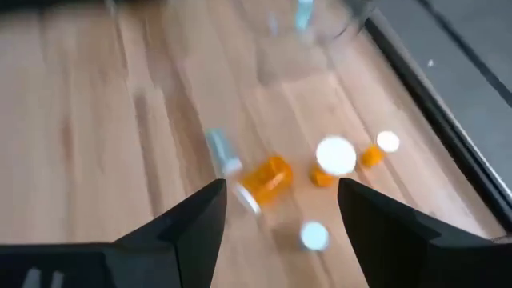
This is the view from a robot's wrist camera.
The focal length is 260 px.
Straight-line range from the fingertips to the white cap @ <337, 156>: 0.190 metres.
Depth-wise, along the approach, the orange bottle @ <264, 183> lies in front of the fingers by 0.178 metres.
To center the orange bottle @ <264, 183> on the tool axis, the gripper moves 0.007 metres to the left and 0.098 metres down.
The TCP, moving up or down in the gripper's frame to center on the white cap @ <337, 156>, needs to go 0.057 metres down.
